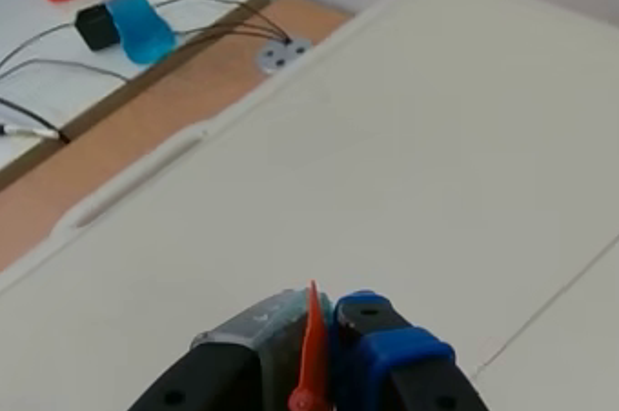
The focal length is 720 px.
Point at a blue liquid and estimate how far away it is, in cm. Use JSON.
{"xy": [148, 39], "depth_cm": 93.3}
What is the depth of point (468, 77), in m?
0.45
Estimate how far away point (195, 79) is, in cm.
91.1
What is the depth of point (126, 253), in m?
0.42
